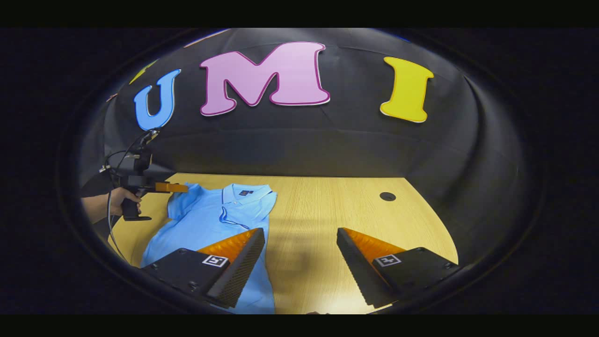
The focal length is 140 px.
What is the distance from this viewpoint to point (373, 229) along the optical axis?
11.55 inches

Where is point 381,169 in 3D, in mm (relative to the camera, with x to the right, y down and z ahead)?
(321, -45, 487)

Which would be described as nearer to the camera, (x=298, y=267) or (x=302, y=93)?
(x=298, y=267)

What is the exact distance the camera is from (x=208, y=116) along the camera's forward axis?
336mm

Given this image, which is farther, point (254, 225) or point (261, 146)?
point (261, 146)

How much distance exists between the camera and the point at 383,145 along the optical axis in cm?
40.2

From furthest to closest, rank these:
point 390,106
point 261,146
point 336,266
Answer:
point 261,146, point 390,106, point 336,266

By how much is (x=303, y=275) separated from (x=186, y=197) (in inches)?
18.52

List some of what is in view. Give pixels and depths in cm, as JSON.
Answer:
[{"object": "sleeve cloth", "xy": [183, 201], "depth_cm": 36.1}, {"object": "light blue shirt", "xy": [206, 225], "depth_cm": 30.8}]

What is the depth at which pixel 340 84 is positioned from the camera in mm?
267

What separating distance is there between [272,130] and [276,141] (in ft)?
0.155

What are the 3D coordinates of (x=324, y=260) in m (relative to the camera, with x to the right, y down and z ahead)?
(0.049, 0.183, 0.233)

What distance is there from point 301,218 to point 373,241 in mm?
260

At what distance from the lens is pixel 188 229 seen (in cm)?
28.1

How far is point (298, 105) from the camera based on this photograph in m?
0.325

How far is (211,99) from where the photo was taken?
0.287 m

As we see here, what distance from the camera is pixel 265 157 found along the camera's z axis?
48.7 cm

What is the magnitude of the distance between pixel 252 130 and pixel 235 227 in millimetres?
321
